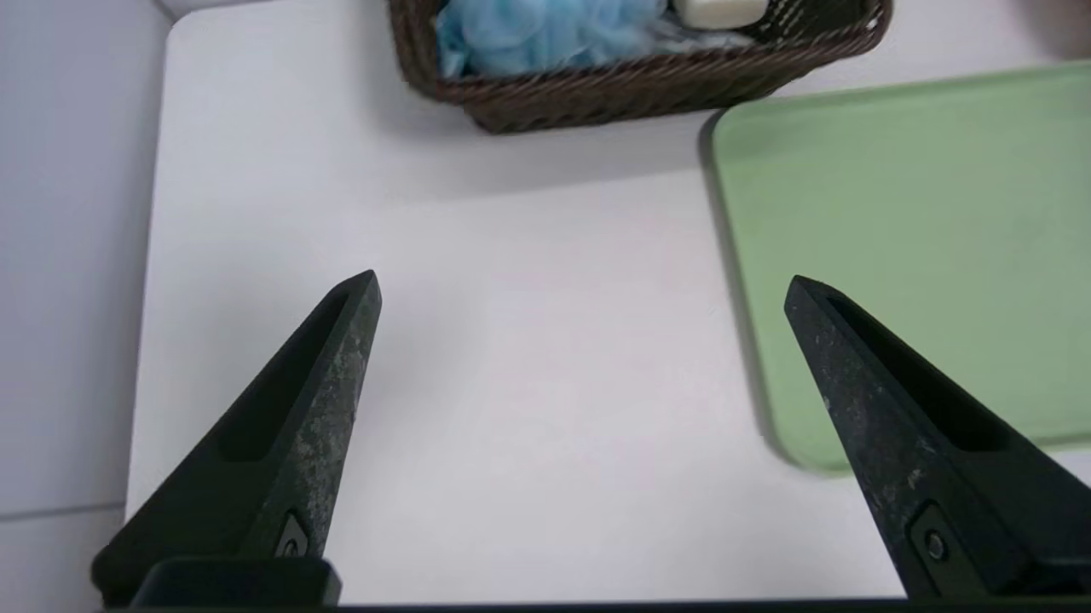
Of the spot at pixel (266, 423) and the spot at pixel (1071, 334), the spot at pixel (1071, 334) is lower.
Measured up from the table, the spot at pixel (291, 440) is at 29.2 centimetres.
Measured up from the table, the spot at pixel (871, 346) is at 26.9 centimetres.
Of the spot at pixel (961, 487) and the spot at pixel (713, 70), the spot at pixel (961, 487) is higher.
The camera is 36.8 centimetres above the table.
